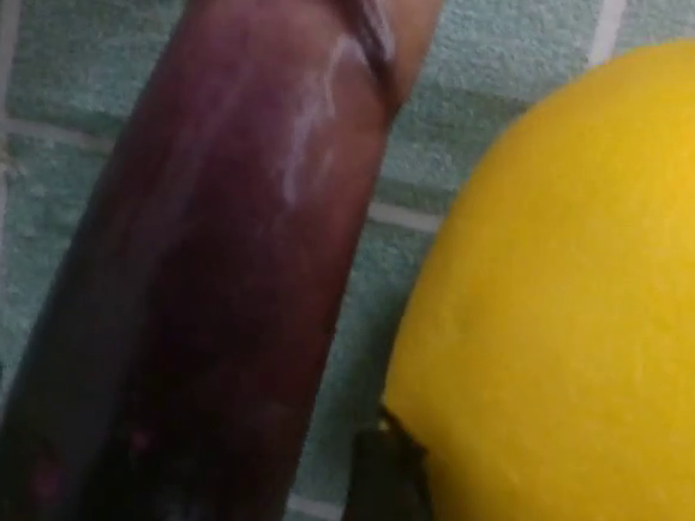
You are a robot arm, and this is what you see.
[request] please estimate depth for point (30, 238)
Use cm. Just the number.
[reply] 17.0
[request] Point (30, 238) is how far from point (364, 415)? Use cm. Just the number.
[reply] 6.0
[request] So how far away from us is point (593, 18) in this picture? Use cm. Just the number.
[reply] 15.5
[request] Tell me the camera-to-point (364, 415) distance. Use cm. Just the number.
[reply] 17.3
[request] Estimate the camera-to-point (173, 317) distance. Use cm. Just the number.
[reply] 11.1
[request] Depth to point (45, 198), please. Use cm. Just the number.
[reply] 16.8
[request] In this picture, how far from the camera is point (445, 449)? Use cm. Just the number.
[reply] 10.8
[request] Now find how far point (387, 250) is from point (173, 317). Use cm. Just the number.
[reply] 6.0
